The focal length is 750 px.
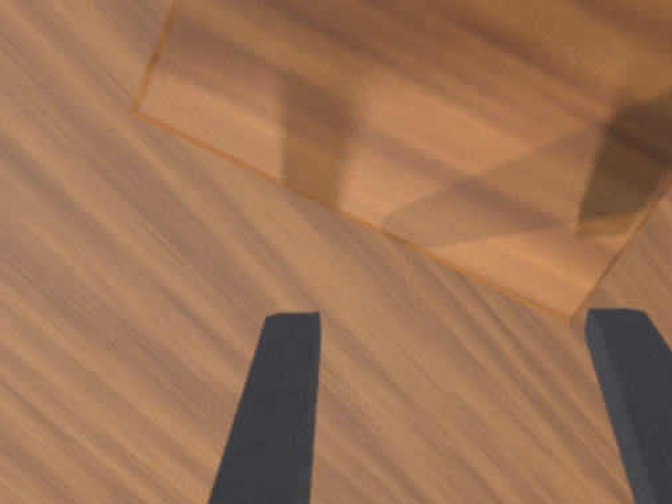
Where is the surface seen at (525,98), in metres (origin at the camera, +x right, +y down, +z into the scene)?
(0.027, -0.022, 0.105)

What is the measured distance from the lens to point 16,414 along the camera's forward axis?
0.18 meters

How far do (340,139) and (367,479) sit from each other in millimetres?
102

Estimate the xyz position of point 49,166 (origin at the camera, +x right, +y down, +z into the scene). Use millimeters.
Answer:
(-57, -17, 152)

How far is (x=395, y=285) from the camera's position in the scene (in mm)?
159

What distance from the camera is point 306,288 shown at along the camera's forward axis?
0.527 feet

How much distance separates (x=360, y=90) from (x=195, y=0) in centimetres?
2.5

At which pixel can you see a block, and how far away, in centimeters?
(470, 78), 10.4 centimeters

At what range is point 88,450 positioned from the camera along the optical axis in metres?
0.18

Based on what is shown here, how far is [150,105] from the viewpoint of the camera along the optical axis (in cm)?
10.8

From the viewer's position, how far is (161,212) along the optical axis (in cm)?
15.5

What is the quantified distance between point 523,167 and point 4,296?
11.6 centimetres

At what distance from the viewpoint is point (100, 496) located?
188 millimetres

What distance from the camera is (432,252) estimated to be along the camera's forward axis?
0.12 metres
